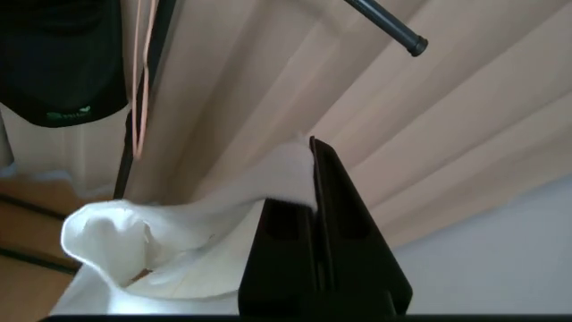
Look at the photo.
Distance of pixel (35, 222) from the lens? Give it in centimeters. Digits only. 106.4
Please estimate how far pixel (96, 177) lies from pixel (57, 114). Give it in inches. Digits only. 24.0
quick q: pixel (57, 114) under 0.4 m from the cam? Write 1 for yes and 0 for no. 0
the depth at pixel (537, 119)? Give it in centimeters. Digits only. 70.0
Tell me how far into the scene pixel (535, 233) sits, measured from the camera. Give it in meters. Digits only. 0.756
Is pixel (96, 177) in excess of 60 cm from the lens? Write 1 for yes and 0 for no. 1
